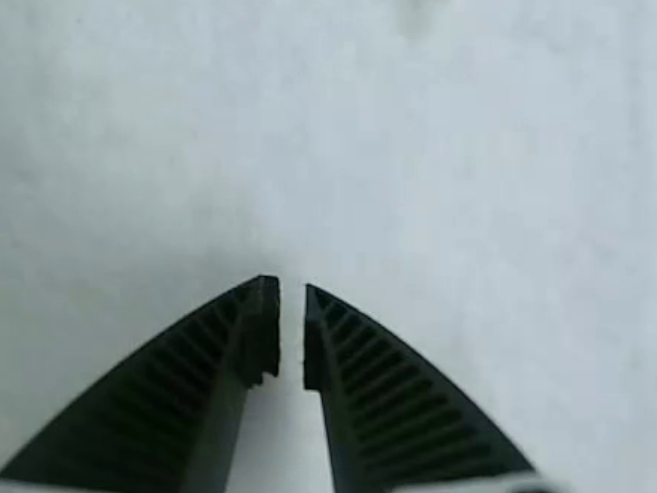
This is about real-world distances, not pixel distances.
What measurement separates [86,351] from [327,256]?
55 millimetres

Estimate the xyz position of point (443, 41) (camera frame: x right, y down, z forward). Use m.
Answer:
(0.026, -0.046, 0.148)

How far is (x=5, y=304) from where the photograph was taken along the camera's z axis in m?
0.145

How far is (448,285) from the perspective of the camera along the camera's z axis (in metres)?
0.148

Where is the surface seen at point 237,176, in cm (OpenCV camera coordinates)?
(-2.0, -1.6, 14.8)

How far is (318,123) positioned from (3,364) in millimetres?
85

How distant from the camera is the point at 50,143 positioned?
14.6 cm

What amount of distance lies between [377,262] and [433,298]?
0.047ft

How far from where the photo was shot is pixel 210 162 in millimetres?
148

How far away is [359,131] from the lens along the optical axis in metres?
0.148

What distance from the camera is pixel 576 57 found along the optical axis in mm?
149

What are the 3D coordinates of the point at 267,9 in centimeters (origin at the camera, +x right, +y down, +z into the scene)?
(-1.4, -5.3, 14.8)

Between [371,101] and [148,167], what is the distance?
0.168ft

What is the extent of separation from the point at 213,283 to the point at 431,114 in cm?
6.1

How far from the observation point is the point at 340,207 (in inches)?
5.82

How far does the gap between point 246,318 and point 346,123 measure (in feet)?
0.175

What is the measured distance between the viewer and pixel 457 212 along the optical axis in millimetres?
148

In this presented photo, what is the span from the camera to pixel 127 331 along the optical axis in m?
0.147
